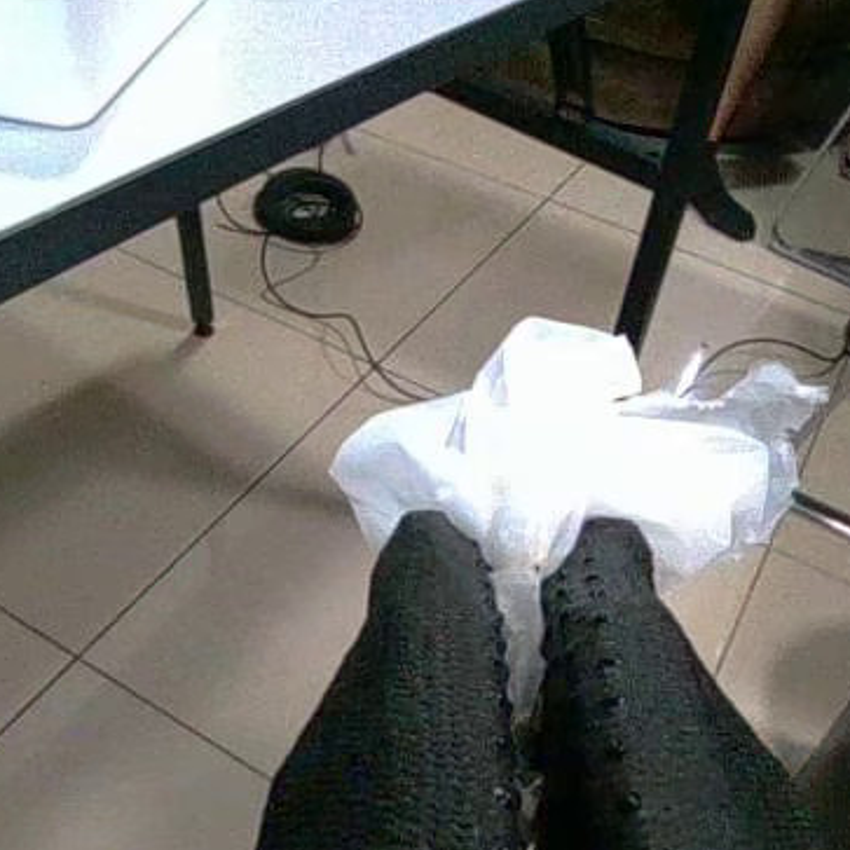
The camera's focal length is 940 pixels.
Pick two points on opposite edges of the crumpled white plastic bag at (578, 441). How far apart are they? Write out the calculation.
Real span ≈ 3.1 cm
Edges: (504, 340), (680, 579)
Apparent span = √((680 - 504)² + (579 - 340)²) = 297 px
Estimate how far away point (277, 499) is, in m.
1.049
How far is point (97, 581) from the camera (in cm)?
95.2
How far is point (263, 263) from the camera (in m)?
1.340
